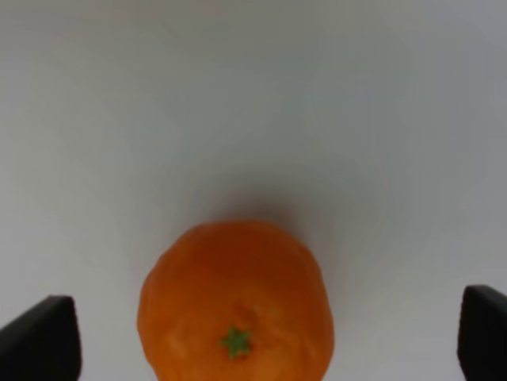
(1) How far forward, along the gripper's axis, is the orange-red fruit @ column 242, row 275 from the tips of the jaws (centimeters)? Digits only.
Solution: 4.7
